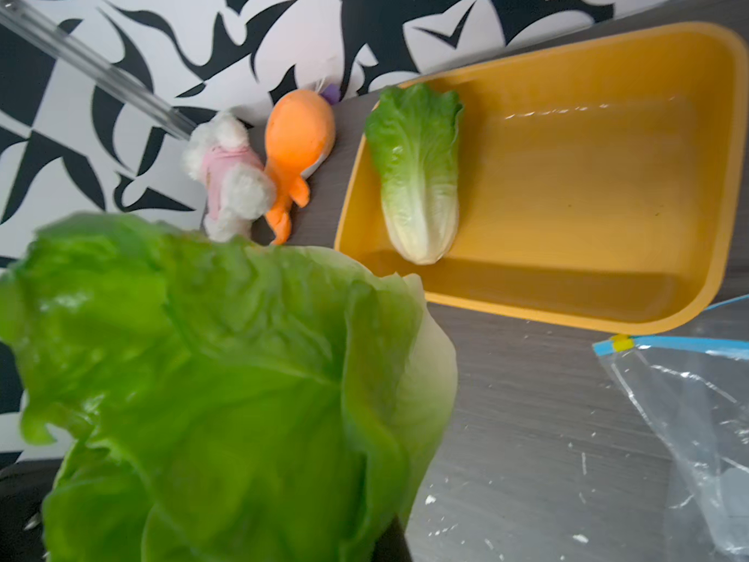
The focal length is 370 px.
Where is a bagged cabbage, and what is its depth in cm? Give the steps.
Pixel: (413, 120)
Opposite edges: (378, 172), (458, 175)
Size in the image = √((458 - 378)² + (175 - 172)²) = 80 px
Real size ≈ 8.5 cm
Distance from the camera = focal length · real size / size in the image = 370 · 8.5 / 80 = 39.3 cm
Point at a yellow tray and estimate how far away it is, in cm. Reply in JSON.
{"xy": [602, 141], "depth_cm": 36.7}
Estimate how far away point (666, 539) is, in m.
0.283
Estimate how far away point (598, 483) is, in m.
0.314
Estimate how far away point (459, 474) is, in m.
0.380
